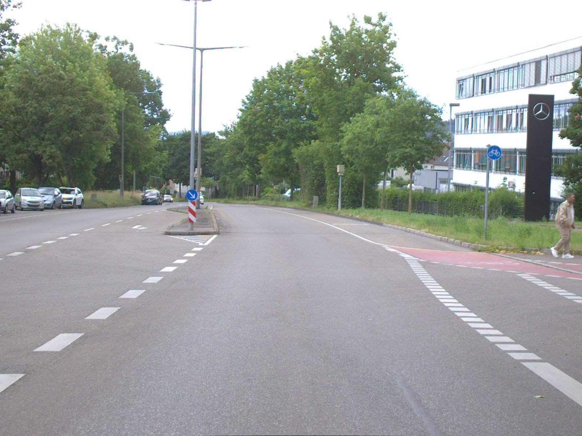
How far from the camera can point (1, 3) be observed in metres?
56.1

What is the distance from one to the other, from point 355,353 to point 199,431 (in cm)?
395

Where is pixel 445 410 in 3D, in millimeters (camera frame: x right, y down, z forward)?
(1054, 1312, 8525)

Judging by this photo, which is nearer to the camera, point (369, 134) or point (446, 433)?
point (446, 433)

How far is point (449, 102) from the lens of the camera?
5873 cm

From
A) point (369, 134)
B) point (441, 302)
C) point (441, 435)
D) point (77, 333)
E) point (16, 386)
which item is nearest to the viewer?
point (441, 435)

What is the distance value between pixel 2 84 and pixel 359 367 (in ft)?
161

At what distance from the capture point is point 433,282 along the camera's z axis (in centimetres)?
2131

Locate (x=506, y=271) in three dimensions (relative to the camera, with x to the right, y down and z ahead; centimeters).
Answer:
(434, 107, 2505)

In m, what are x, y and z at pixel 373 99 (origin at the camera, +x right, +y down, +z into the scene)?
(5.29, -7.54, 79.79)

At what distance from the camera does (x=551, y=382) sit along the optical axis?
9.88m

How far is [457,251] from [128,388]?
23621mm

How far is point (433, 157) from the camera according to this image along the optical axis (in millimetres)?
59302

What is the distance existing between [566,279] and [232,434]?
15.7 m

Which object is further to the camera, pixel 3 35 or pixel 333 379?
pixel 3 35

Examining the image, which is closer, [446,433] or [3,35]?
[446,433]

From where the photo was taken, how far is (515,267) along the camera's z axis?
2629 cm

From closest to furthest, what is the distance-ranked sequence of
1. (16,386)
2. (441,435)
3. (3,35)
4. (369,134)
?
1. (441,435)
2. (16,386)
3. (3,35)
4. (369,134)

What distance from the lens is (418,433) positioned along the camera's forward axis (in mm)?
7892

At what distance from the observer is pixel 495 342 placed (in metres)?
12.7

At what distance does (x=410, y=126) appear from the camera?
192 feet

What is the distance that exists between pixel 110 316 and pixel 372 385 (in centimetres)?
585

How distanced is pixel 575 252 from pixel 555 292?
1080 cm
